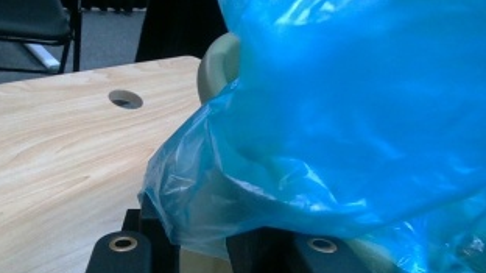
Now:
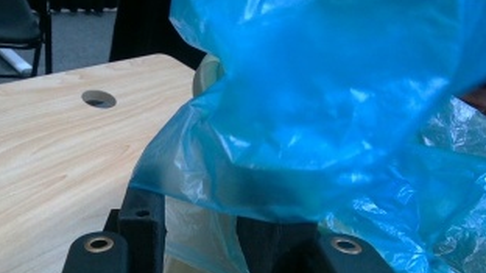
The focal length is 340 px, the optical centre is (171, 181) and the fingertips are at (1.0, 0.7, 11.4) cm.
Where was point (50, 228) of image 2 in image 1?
[70, 228]
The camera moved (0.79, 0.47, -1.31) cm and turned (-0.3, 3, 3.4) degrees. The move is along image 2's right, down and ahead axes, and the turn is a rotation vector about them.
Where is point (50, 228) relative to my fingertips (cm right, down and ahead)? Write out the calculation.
Same point in image 1: (70, 228)
Lens distortion: small
Without the rotation = (70, 228) rotated by (0.3, -3, -3.4) degrees = (53, 234)
Parallax in y = 234 − 228 = 6 px, too small to triangulate
Estimated depth ≈ 30.7 cm
Right of the camera = (x − centre x) × depth / focal length = (50 − 171) × 30.7 / 340 = -10.9 cm
Down from the camera = (y − centre y) × depth / focal length = (228 − 181) × 30.7 / 340 = 4.2 cm
Offset = (right, down, depth) − fingertips = (-10.9, 4.2, 30.7) − (1.0, 0.7, 11.4) = (-11.9, 3.5, 19.3) cm
If I closed now, would that point be between the fingertips? no
